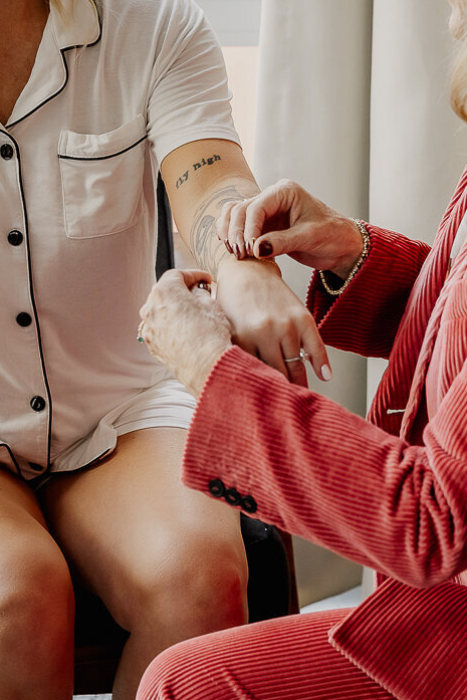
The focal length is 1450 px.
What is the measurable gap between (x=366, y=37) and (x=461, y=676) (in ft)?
4.00

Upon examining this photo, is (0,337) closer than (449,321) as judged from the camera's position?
No

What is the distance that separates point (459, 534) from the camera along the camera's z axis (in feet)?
3.95

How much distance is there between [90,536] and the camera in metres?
1.73

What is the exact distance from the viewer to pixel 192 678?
4.67 ft

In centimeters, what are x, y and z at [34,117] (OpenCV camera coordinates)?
(-25, -29, 180)

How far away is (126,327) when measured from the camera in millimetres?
1905

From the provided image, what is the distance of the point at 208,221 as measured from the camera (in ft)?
5.82

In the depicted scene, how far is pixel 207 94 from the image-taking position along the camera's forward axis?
1857mm

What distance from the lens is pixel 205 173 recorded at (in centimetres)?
182

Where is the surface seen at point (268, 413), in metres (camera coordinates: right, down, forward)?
(0.03, 0.05, 1.27)

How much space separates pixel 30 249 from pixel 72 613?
0.45 meters

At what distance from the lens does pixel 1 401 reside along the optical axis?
1.83 m

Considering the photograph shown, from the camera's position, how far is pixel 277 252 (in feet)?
5.34

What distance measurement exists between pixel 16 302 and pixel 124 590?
1.28ft

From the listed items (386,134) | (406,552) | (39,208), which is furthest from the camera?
(386,134)

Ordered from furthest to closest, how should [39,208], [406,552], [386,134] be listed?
[386,134] → [39,208] → [406,552]

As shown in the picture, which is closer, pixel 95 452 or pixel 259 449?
pixel 259 449

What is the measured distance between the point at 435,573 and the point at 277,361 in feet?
1.11

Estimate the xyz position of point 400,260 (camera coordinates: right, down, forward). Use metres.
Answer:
(0.20, -0.11, 1.71)

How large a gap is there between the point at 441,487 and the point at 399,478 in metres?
0.04

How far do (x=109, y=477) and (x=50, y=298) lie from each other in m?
0.24

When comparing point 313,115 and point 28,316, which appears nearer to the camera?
point 28,316
